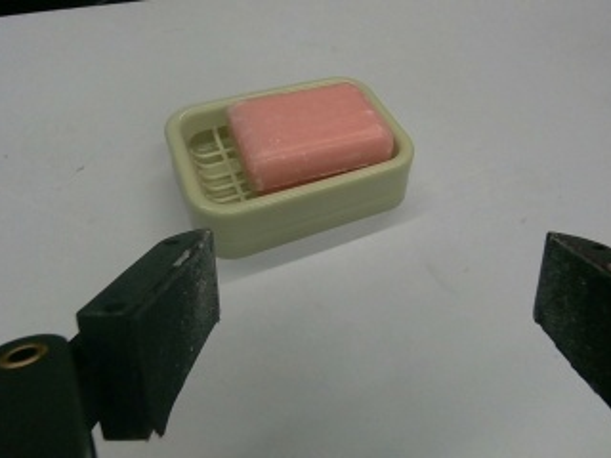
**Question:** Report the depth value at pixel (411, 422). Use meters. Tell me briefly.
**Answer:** Looking through the camera, pixel (411, 422) is about 0.169 m away.

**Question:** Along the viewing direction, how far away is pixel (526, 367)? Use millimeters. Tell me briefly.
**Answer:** The z-distance from the camera to pixel (526, 367) is 183 mm.

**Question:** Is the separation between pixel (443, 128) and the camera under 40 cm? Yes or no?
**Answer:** yes

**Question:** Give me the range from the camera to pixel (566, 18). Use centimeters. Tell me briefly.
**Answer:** In camera coordinates, pixel (566, 18) has a depth of 39.3 cm.

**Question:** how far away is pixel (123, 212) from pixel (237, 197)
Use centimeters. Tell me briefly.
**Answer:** From pixel (237, 197) to pixel (123, 212) it is 6.4 cm.

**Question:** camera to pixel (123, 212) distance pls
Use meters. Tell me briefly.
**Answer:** Seen from the camera, pixel (123, 212) lies at a depth of 0.230 m.

